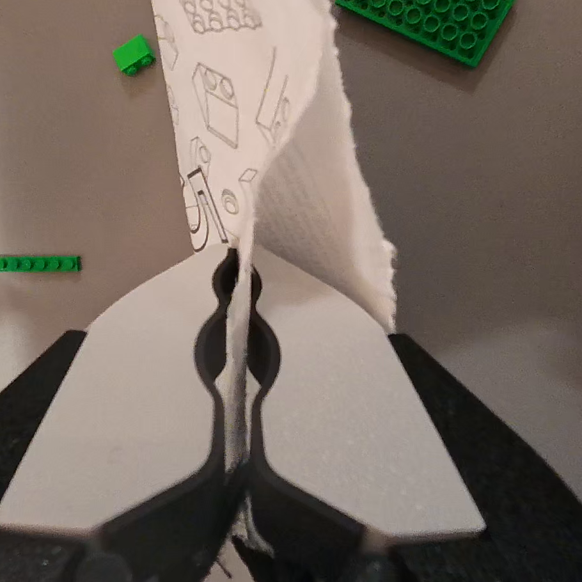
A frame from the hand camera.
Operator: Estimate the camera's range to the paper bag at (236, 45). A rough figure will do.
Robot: 10cm.
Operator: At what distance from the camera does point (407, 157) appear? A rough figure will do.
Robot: 23cm.
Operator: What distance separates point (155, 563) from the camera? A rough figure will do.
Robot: 7cm.
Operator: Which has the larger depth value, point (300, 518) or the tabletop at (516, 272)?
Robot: The tabletop at (516, 272).
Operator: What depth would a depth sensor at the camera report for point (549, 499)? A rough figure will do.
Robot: 7cm.
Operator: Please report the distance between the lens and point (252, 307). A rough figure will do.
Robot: 10cm.
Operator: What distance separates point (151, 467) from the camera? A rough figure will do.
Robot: 7cm.
